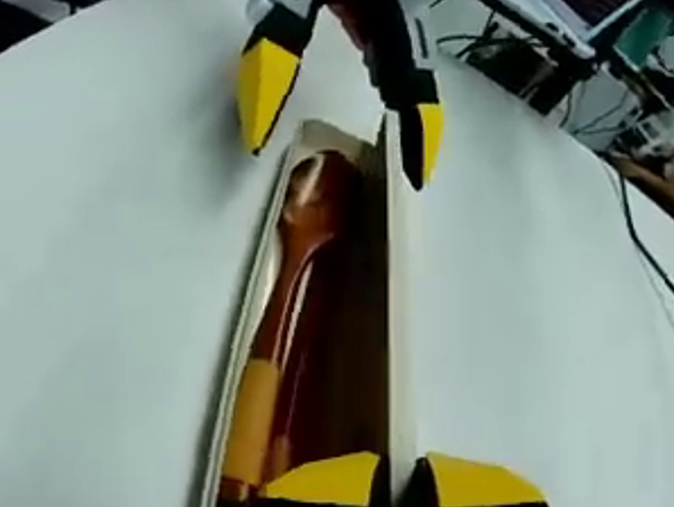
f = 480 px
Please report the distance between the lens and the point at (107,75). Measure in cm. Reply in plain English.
Roughly 24.5 cm.
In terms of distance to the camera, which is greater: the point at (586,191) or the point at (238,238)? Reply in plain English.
I think the point at (586,191).
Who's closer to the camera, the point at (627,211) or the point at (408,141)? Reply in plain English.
It's the point at (408,141).
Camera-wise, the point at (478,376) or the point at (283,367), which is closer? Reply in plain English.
That's the point at (283,367).
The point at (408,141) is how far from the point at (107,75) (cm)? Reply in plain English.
The distance is about 18.2 cm.
